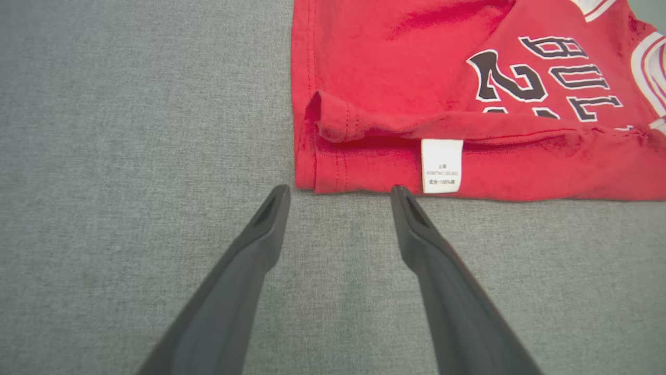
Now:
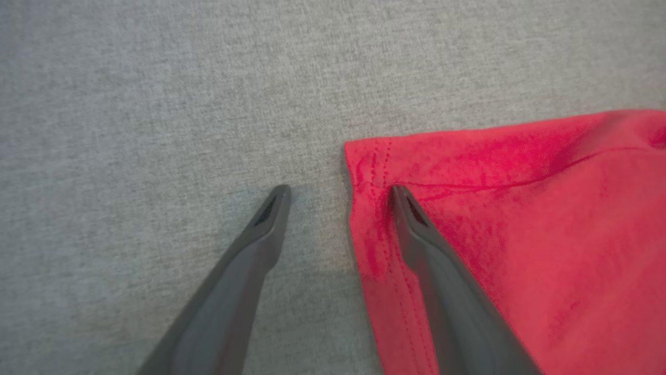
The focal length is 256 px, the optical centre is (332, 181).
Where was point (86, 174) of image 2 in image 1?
[196, 43]
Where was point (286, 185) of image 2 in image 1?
moved
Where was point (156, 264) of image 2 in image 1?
[217, 86]
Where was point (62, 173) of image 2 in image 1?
[184, 40]
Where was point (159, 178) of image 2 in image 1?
[232, 53]
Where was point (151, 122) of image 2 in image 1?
[236, 31]
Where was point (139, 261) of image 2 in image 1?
[208, 83]
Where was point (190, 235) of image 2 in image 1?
[239, 78]
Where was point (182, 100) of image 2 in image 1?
[254, 27]
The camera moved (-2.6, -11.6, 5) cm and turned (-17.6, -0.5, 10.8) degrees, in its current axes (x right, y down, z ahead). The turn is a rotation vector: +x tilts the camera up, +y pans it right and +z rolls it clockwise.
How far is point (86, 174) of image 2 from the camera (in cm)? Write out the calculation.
Same point in image 1: (196, 43)
Lens distortion: too large to triangulate
Depth ~ 8.3 cm
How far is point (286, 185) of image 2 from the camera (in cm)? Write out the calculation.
Same point in image 1: it moved, so can't triangulate
Depth ~ 8.7 cm
